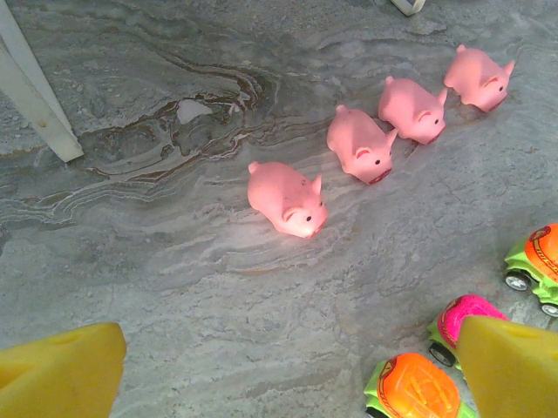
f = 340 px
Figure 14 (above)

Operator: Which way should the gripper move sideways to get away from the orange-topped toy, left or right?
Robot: left
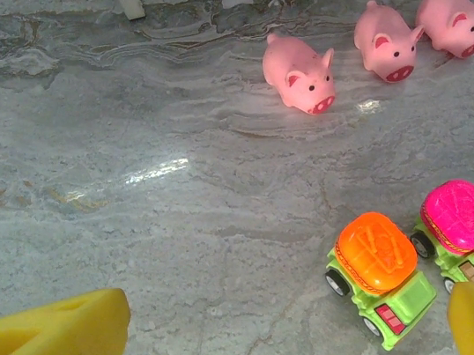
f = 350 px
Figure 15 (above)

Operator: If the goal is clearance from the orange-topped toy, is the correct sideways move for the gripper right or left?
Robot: left
